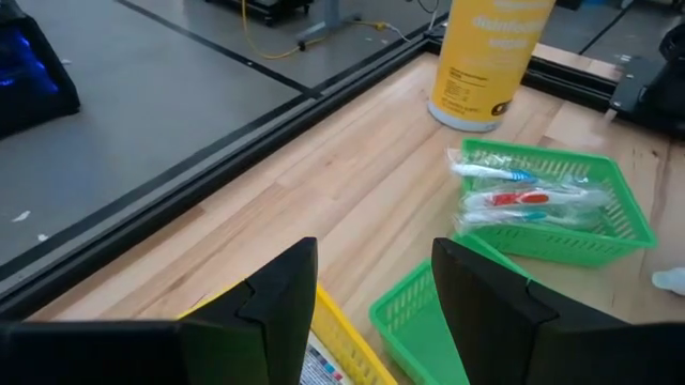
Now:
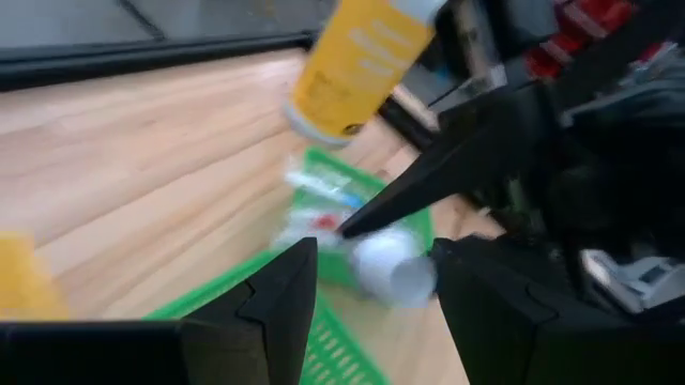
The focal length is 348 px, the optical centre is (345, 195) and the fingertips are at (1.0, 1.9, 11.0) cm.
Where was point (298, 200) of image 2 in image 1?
[468, 188]
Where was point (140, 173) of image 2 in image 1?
[336, 202]
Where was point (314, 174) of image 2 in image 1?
[476, 161]
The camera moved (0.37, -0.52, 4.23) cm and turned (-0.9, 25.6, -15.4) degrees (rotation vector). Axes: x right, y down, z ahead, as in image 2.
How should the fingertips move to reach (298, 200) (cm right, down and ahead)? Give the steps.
Match in image 1: (468, 188)
Lens distortion: small
With the camera's turn undone = (468, 188) rotated by (0.9, -25.6, 15.4) degrees = (308, 194)
Disparity in x = 308 - 298 = 10 px
Pixels from centre = 308 - 345 = -37 px
Depth = (focal length × move right - pixels from centre × move ahead) / disparity = (348 × 0.37 - (-37) × 4.23) / 10 = (128.76 - (-156.51)) / 10 = 285.27 / 10 = 28.5 cm
Right of the camera = (x - centre x) × depth / focal length = (298 - 345) × 28.5 / 348 = -3.8 cm
Down from the camera = (y - centre y) × depth / focal length = (200 - 195) × 28.5 / 348 = 0.4 cm
From the fingertips = (right, down, depth) - fingertips = (-3.8, 0.4, 28.5) - (1.0, 1.9, 11.0) = (-4.8, -1.5, 17.5) cm
Would closing now pinch that exact spot? no
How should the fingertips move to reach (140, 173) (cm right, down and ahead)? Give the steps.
Match in image 1: (336, 202)
Lens distortion: small, but the parallax is too slight for a reliable depth
Estimated depth ≈ 29.0 cm
Right of the camera = (x - centre x) × depth / focal length = (140 - 345) × 29.0 / 348 = -17.1 cm
Down from the camera = (y - centre y) × depth / focal length = (173 - 195) × 29.0 / 348 = -1.8 cm
From the fingertips = (right, down, depth) - fingertips = (-17.1, -1.8, 29.0) - (1.0, 1.9, 11.0) = (-18.1, -3.7, 18.0) cm
Would closing now pinch that exact spot? no
